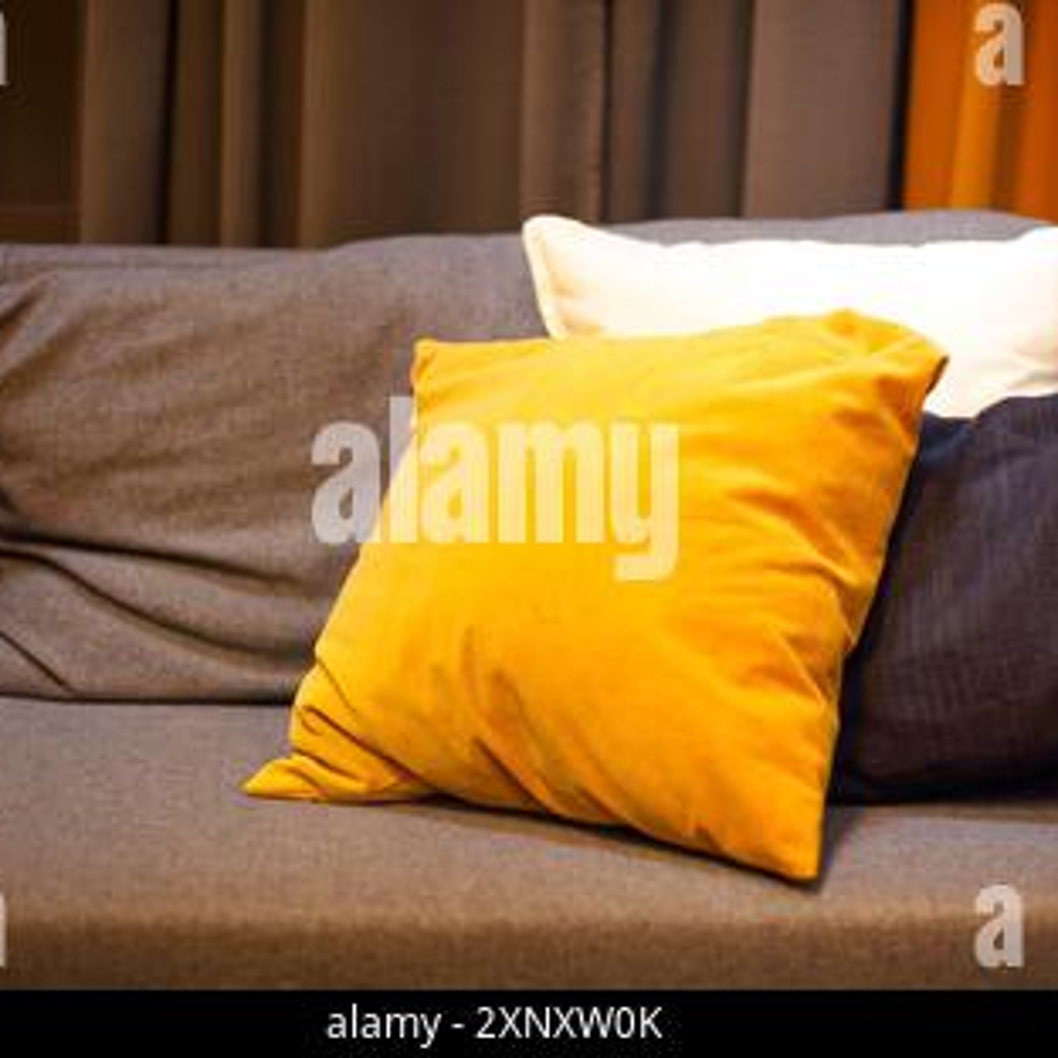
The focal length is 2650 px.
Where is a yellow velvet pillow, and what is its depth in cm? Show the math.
Location: (622, 584)
Endpoints: (262, 795), (941, 361)
Span in the image = √((941 - 262)² + (795 - 361)²) = 806 px
Physical span ≈ 60.7 cm
Depth = focal length × physical span / span in the image = 2650 × 60.7 / 806 = 199.6 cm
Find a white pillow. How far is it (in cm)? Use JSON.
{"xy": [910, 286], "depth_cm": 227.7}
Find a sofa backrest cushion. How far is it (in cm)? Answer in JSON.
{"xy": [208, 439], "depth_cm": 234.9}
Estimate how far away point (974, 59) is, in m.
2.690
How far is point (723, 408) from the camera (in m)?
2.024
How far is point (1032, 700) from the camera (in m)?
1.992
